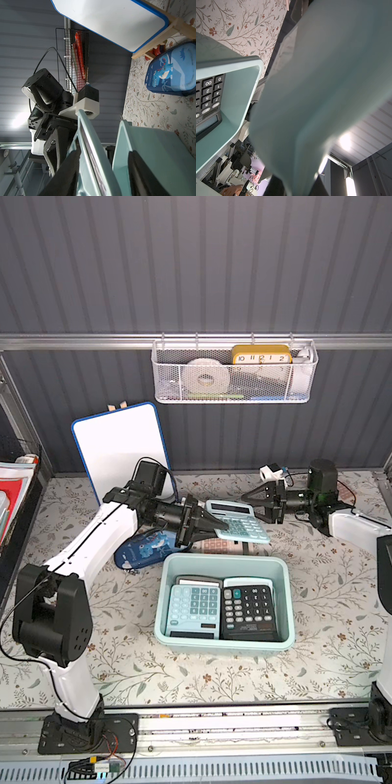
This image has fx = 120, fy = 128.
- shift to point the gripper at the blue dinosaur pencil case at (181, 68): Right by 165 mm; up by 13 mm
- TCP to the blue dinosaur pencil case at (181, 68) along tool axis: 186 mm
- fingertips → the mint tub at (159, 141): 224 mm
